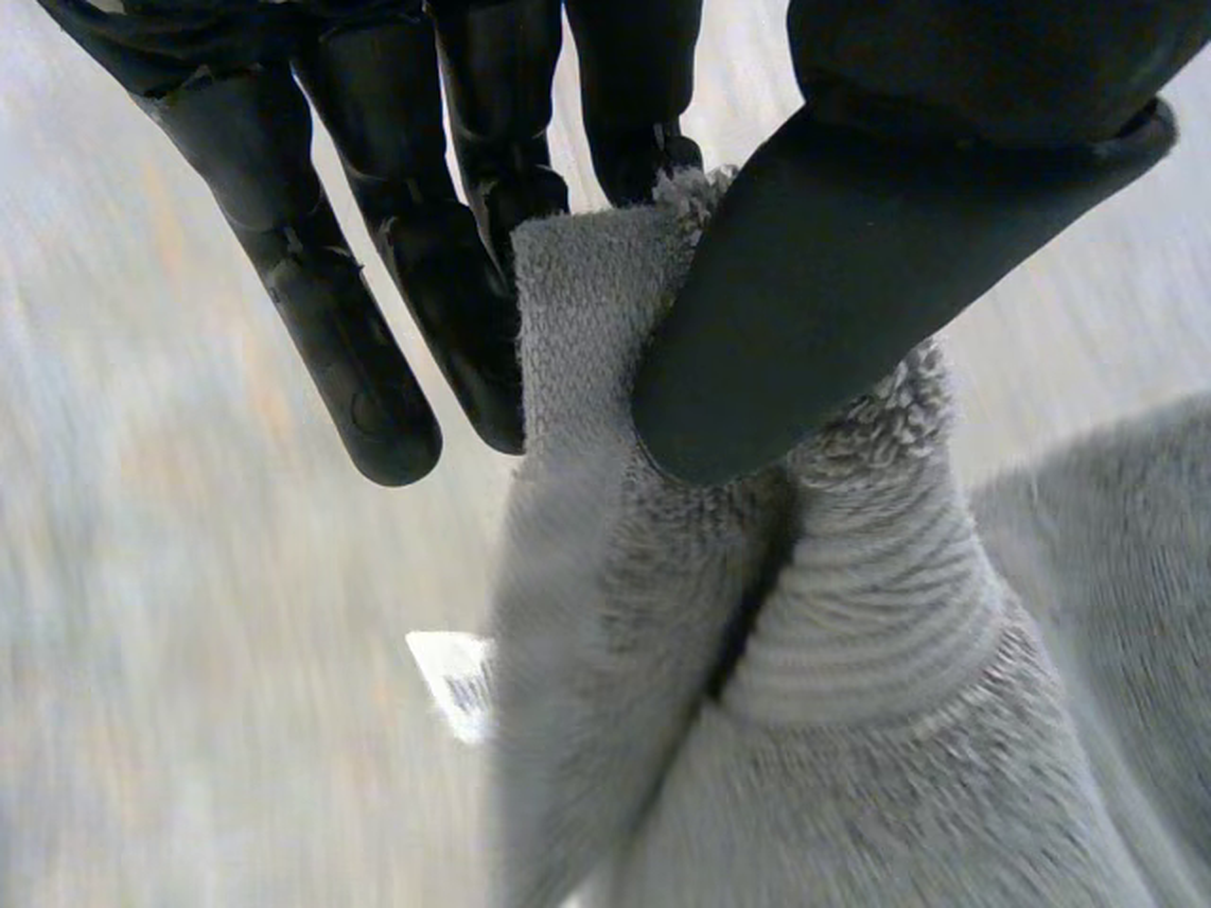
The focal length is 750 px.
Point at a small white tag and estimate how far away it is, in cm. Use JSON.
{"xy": [451, 661], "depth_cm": 56.7}
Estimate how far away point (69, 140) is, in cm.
58.5
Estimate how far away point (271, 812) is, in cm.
53.9
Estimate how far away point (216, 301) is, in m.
0.581
